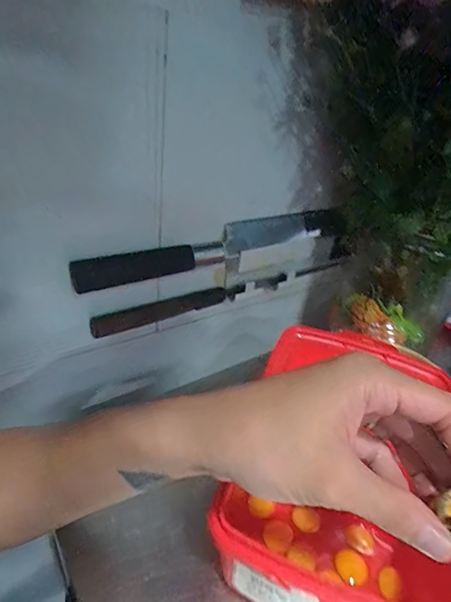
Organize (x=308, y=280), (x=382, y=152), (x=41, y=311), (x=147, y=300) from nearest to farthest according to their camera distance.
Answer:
(x=41, y=311) < (x=147, y=300) < (x=382, y=152) < (x=308, y=280)

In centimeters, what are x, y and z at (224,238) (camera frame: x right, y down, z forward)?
(-0.1, -6.2, 41.0)

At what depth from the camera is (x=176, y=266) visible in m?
0.384

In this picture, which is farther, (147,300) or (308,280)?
(308,280)

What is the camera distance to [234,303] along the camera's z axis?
46.7 cm

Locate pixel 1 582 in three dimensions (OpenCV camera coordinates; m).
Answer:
(-0.291, 0.365, 0.541)

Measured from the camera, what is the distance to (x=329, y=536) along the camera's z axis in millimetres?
333

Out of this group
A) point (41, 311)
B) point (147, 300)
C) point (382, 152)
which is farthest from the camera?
point (382, 152)

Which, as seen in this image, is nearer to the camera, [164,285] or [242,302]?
[164,285]

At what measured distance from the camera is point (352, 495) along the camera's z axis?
184mm

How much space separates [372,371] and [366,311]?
26.3 centimetres

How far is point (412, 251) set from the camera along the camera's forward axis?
0.432m

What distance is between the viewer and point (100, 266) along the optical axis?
13.82 inches

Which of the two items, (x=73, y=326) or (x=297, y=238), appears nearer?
(x=73, y=326)

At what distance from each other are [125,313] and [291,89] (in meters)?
0.255

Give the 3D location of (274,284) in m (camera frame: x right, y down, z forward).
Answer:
(0.056, -0.018, 0.475)

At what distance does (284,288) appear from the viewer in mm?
493

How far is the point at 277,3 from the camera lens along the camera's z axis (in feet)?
1.046

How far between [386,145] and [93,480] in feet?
1.358

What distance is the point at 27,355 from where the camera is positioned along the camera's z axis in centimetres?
37.5

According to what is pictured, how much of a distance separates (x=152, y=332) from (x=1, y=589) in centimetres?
42.5

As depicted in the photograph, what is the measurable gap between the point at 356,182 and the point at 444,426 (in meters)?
0.327

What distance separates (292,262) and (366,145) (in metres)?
0.144
